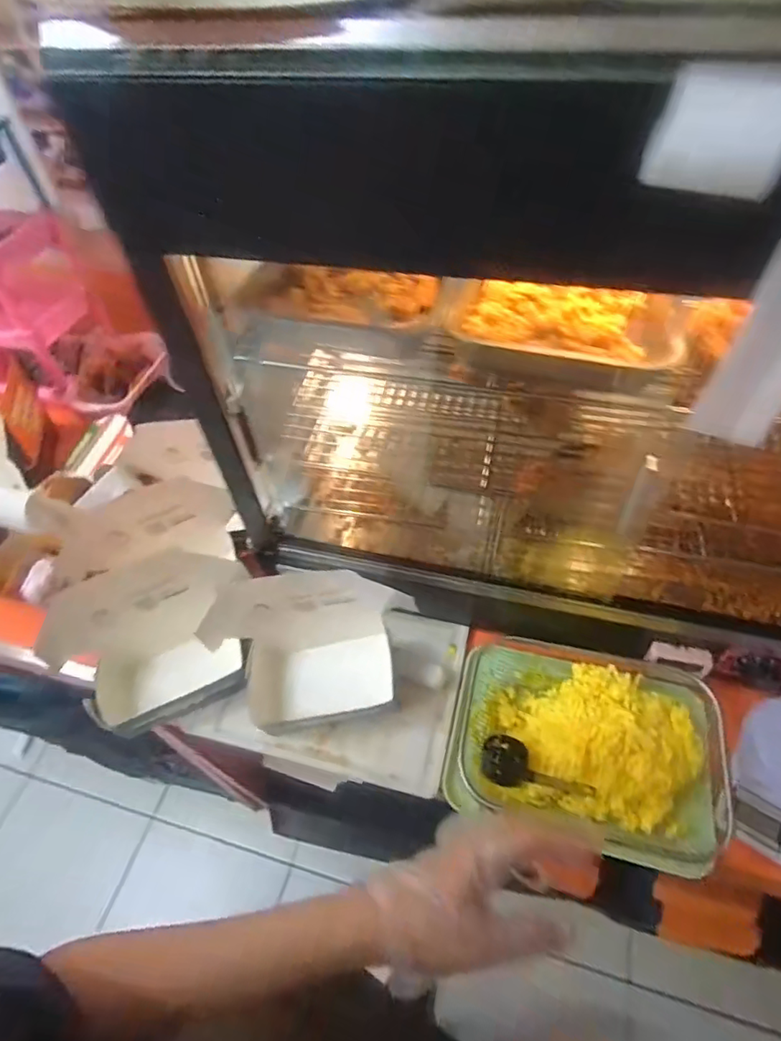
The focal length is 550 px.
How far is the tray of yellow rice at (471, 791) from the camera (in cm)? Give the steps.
Opposite edges: (450, 723), (730, 784)
True size ≈ 35.3 cm
Size in the image = √((730 - 450)² + (784 - 723)²) = 287 px
Depth = focal length · true size / size in the image = 550 · 35.3 / 287 = 67.6 cm
